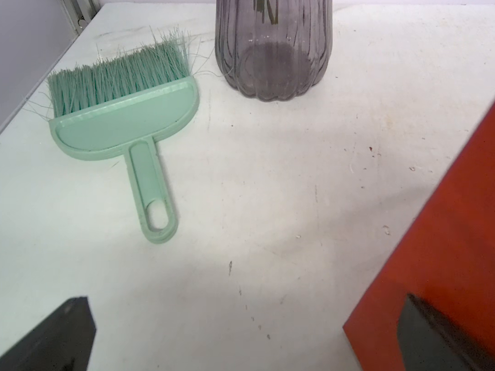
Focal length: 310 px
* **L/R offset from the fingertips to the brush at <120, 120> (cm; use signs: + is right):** -11.3
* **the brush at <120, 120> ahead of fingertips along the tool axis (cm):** 17.2
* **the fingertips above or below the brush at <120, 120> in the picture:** below
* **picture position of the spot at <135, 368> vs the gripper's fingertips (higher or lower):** lower
